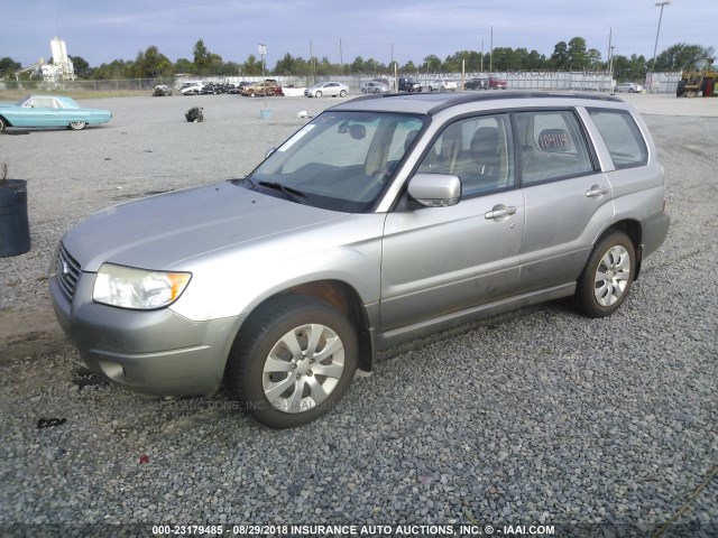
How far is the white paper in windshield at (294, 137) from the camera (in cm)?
460.2
